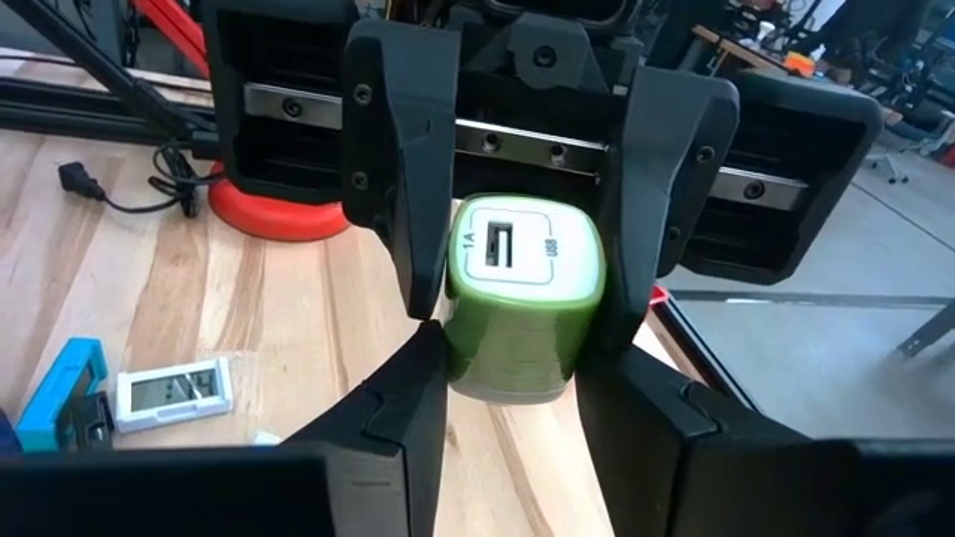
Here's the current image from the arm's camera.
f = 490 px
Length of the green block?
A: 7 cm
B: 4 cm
B: 4 cm
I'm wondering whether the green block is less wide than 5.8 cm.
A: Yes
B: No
A: Yes
